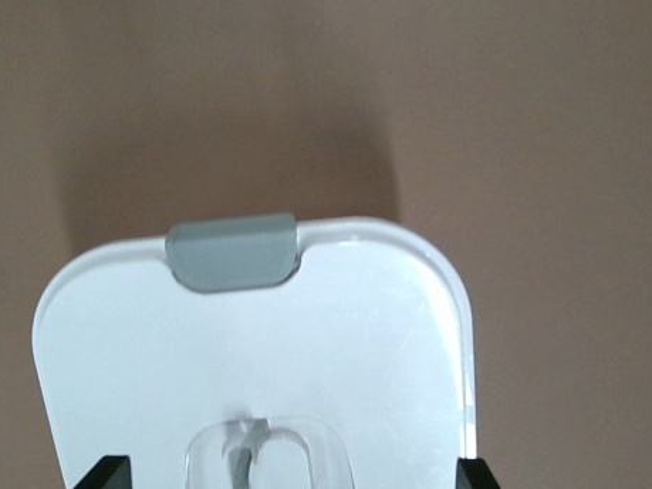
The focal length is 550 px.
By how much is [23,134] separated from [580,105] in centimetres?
41.2

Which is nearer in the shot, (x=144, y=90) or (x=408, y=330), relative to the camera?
(x=408, y=330)

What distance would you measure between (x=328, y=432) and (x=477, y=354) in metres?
0.196

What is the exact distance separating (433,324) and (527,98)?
21.5 centimetres

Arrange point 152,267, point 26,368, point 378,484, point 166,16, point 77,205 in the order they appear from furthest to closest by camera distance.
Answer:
point 26,368, point 77,205, point 166,16, point 378,484, point 152,267

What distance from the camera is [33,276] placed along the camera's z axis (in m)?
0.434

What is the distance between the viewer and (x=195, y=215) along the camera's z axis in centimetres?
42.5

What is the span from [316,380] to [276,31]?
0.248m

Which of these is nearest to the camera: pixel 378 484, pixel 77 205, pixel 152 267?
pixel 152 267

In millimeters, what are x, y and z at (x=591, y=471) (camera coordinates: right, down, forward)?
(238, 203, 477)

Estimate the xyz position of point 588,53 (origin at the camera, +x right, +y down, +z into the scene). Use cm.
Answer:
(19.0, -13.8, 40.4)

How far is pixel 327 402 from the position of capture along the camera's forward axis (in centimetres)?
29.6

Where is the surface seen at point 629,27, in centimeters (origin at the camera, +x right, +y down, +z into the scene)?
(21.8, -15.5, 40.0)

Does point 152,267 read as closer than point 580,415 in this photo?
Yes

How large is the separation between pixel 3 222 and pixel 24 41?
13.4 cm

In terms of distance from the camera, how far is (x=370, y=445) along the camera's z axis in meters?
0.303

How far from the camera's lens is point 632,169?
1.383ft

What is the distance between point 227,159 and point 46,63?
0.144 meters

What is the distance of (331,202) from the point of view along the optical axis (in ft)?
1.391

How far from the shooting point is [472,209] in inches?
16.80

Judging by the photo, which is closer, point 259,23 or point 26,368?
point 259,23

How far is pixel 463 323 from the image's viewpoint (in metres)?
0.289

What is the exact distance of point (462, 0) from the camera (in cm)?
39.6
